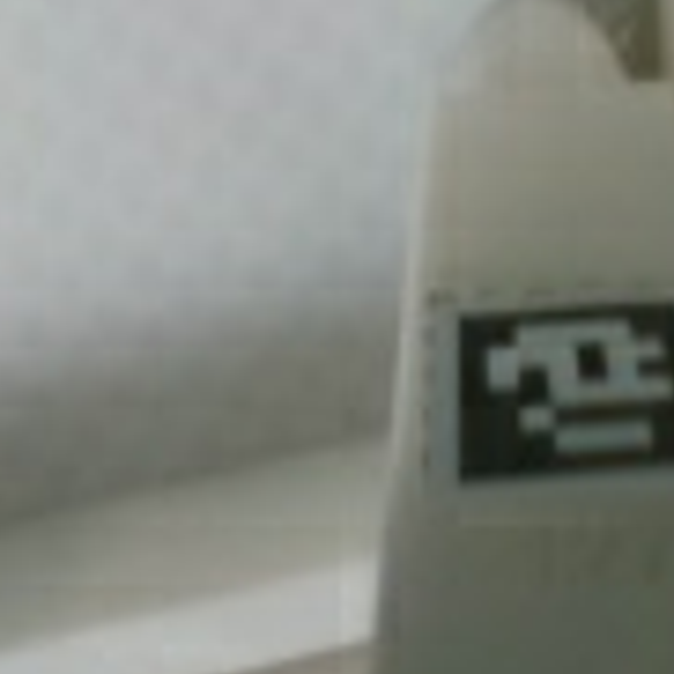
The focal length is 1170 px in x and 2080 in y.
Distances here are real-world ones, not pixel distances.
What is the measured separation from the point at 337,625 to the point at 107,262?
4.8 cm

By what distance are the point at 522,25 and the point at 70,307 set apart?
72mm

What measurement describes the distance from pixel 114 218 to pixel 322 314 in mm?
31

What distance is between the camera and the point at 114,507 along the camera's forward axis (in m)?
0.19

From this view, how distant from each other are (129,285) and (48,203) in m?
0.01

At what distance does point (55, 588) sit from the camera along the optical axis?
0.18 meters

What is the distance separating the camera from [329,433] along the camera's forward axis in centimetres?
18.5

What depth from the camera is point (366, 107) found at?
0.17 metres

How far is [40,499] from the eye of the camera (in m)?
0.19

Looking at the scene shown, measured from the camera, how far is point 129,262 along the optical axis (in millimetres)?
182

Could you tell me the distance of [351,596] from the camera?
0.539 feet

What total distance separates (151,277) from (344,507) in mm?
35

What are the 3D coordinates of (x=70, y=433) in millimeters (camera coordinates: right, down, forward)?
(-40, 8, 188)

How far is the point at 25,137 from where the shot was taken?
0.18 metres

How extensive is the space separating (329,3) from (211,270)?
0.096 ft

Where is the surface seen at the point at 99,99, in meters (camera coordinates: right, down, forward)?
(-0.034, -0.019, 0.177)

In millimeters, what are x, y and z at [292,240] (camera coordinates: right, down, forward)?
(-7, -8, 179)

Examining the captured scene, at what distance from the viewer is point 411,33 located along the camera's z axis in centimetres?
17.1
